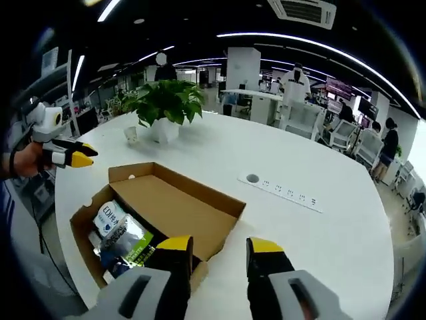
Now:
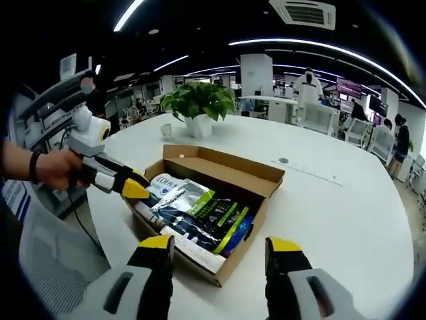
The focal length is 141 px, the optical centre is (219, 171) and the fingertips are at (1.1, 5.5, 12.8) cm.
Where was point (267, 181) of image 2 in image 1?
[225, 214]
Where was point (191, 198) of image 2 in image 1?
[129, 241]
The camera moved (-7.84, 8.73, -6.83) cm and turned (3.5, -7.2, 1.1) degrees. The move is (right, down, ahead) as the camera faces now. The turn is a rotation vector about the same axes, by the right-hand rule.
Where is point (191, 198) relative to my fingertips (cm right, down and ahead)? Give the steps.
Match in image 1: (129, 241)
Lens distortion: too large to triangulate
Depth by eye ~ 27.0 cm
Right of the camera = (x - centre x) * depth / focal length = (191 - 219) * 27.0 / 141 = -5.4 cm
Down from the camera = (y - centre y) * depth / focal length = (198 - 171) * 27.0 / 141 = 5.2 cm
From the fingertips = (right, down, depth) - fingertips = (-5.4, 5.2, 27.0) - (1.1, 5.5, 12.8) = (-6.5, -0.3, 14.2) cm
Between the fingers? no
